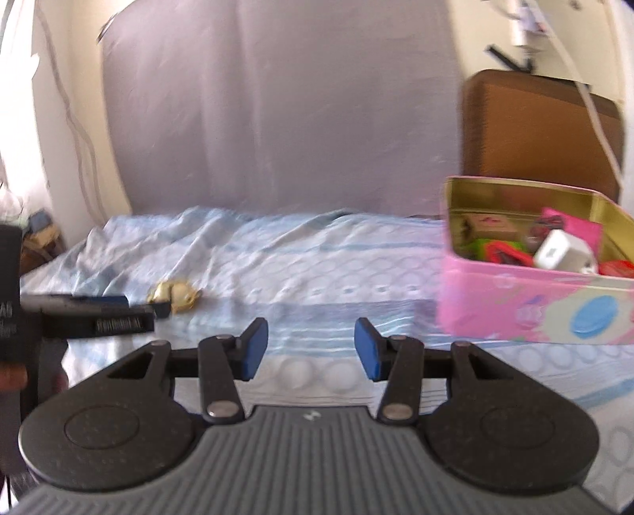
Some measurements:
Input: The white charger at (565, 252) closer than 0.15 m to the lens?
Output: no
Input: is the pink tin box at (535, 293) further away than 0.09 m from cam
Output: yes
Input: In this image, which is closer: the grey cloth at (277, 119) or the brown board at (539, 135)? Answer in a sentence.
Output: Of the grey cloth at (277, 119) and the brown board at (539, 135), the camera is closer to the brown board.
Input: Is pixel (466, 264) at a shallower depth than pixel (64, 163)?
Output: yes
